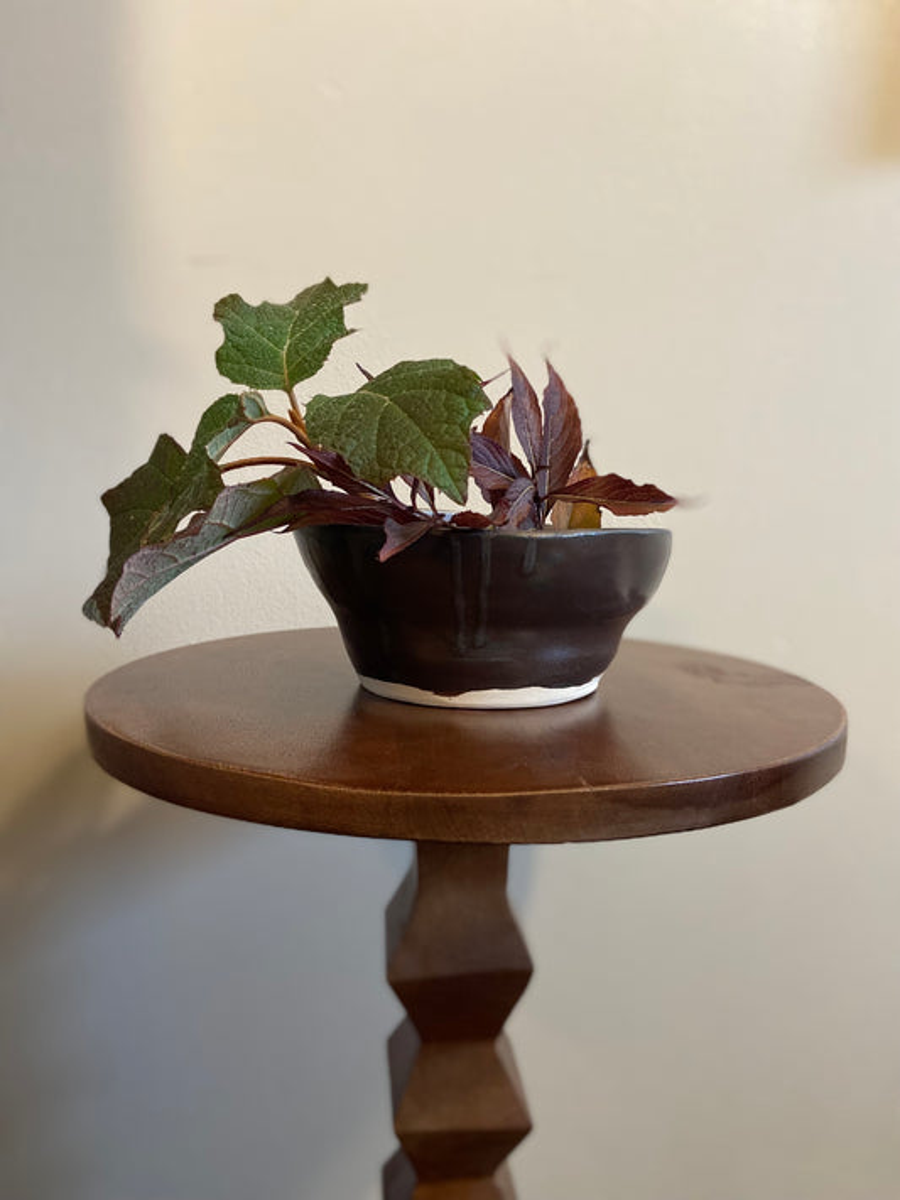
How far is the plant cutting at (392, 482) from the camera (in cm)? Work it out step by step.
Edges: (157, 437), (670, 556)
True size ~ 29.1 cm
Size in the image = sqrt((670 - 157)**2 + (556 - 437)**2) = 527 px
Focal length ~ 990 px
Distance = focal length * true size / size in the image = 990 * 29.1 / 527 = 54.7 cm
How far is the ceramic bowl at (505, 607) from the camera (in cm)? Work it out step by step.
Edges: (297, 549), (671, 551)
True size ~ 21.0 cm
Size in the image = sqrt((671 - 297)**2 + (551 - 549)**2) = 374 px
Distance = focal length * true size / size in the image = 990 * 21.0 / 374 = 55.6 cm
